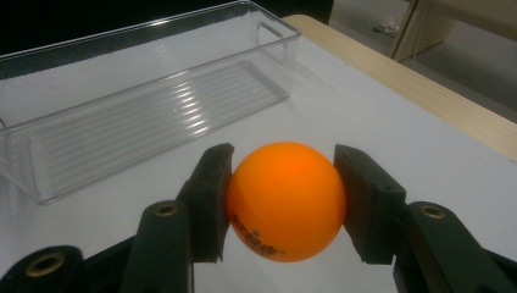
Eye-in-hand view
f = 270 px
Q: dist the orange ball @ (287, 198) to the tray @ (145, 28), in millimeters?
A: 251
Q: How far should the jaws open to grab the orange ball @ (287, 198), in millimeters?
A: 37
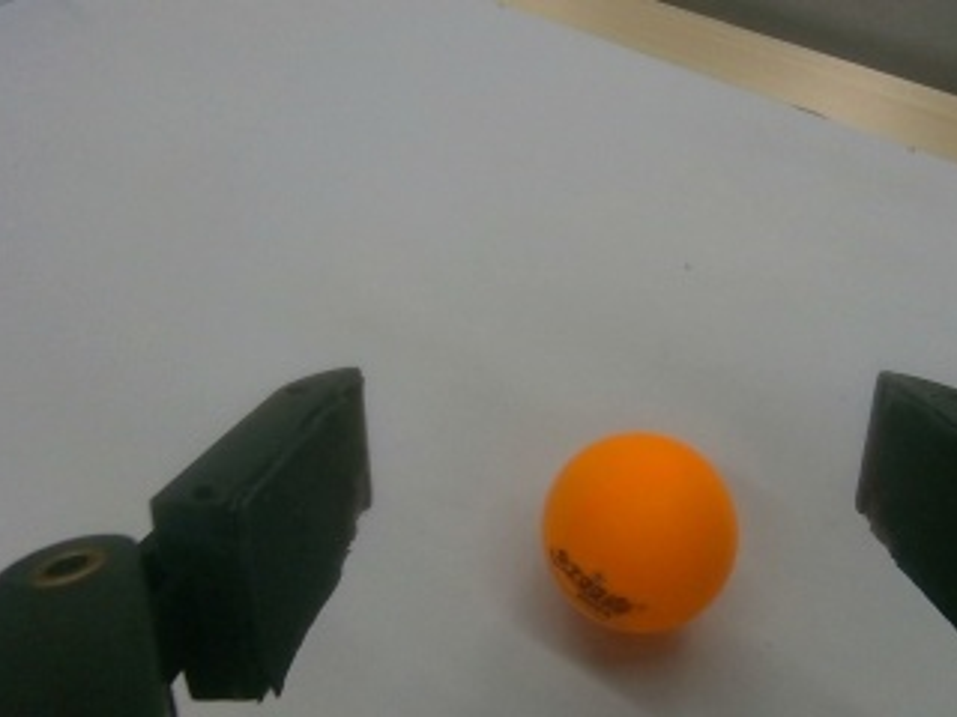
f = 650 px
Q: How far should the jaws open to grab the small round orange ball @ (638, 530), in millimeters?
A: 38
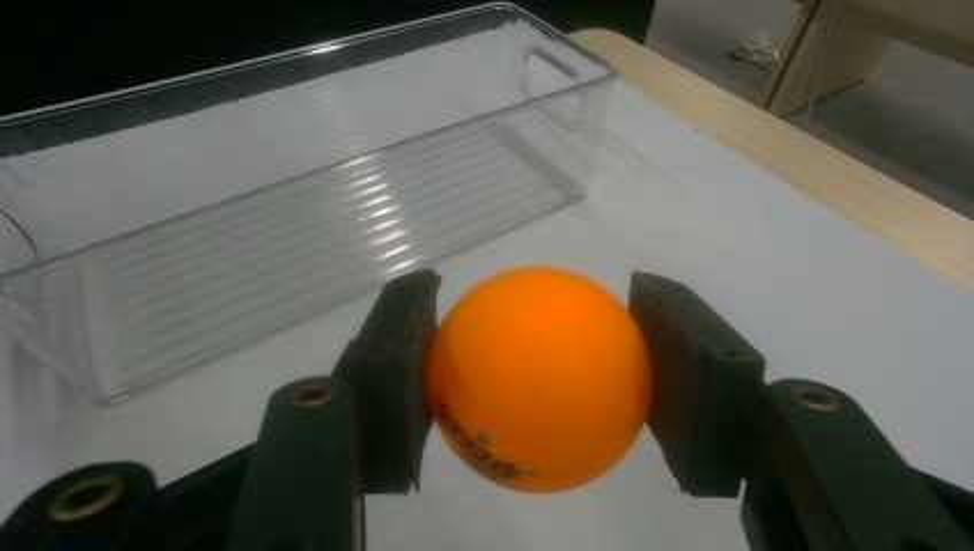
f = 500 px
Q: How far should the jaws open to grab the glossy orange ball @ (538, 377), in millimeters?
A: 37
